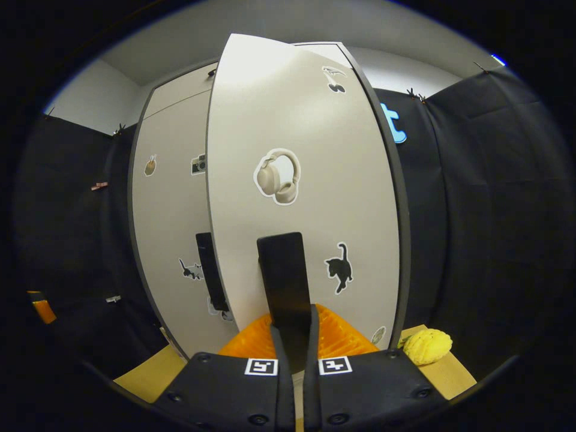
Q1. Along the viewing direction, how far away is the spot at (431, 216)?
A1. roughly 59.0 cm

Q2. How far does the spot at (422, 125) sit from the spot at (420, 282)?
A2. roughly 88.0 cm

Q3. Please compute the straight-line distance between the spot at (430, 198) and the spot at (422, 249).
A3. roughly 25.5 cm

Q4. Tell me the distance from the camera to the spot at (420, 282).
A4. roughly 59.0 cm

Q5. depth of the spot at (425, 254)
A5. roughly 59.3 cm

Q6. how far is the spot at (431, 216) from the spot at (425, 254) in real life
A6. roughly 19.2 cm

